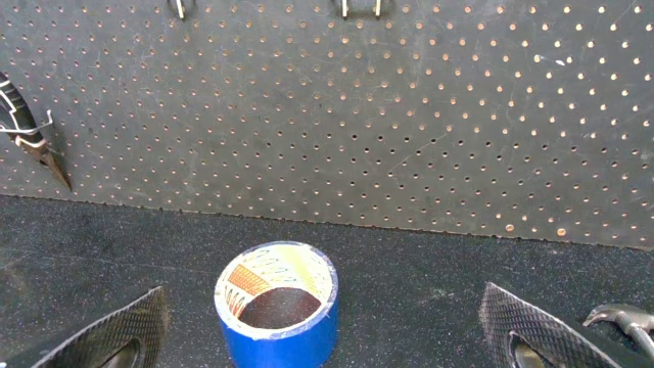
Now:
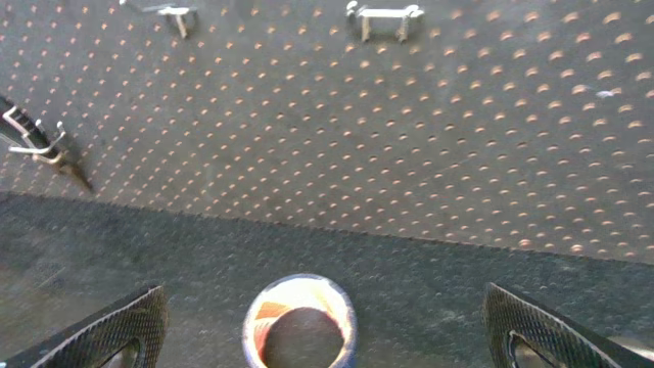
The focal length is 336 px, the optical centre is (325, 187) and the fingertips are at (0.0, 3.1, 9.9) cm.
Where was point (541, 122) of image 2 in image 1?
[508, 92]
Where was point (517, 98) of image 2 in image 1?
[484, 69]
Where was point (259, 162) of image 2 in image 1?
[244, 145]
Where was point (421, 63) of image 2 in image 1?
[395, 38]
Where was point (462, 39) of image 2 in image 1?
[430, 14]
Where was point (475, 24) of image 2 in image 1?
out of view
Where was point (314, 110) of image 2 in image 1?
[298, 88]
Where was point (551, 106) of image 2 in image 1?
[515, 76]
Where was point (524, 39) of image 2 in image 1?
[483, 13]
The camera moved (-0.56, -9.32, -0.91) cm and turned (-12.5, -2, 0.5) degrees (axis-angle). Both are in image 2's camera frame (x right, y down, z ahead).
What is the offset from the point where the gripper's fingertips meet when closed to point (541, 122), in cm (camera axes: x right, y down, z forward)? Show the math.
Match in image 1: (508, 92)
Lens distortion: small
With the camera's turn undone = (508, 92) rotated by (12.5, 2, -0.5) degrees = (541, 1)
Parallax in y = 1 - 122 = -121 px
Pixels from centre = 1 - 187 = -186 px
Depth = (focal length · move down - pixels from centre · move ahead) / parallax = (336 · (-9.32) - (-186) · (-0.91)) / (-121) = (-3131.52 - 169.26) / (-121) = -3300.78 / (-121) = 27.3 cm
Right of the camera ≈ 17.7 cm
Down from the camera ≈ -5.4 cm
Offset = (right, down, depth) - fingertips = (17.7, -5.4, 27.3) - (0.0, 3.1, 9.9) = (17.7, -8.5, 17.4) cm
If I closed now, would that point be between the fingertips? no
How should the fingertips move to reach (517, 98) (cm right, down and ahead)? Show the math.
Match in image 1: (484, 69)
Lens distortion: small
With the camera's turn undone = (484, 69) rotated by (12.5, 2, -0.5) degrees = (516, -27)
Parallax in y = -27 - 98 = -125 px
Pixels from centre = -27 - 187 = -214 px
Depth = (focal length · move down - pixels from centre · move ahead) / parallax = (336 · (-9.32) - (-214) · (-0.91)) / (-125) = (-3131.52 - 194.74) / (-125) = -3326.26 / (-125) = 26.6 cm
Right of the camera ≈ 15.4 cm
Down from the camera ≈ -7.1 cm
Offset = (right, down, depth) - fingertips = (15.4, -7.1, 26.6) - (0.0, 3.1, 9.9) = (15.4, -10.2, 16.7) cm
If I closed now, would that point be between the fingertips? no
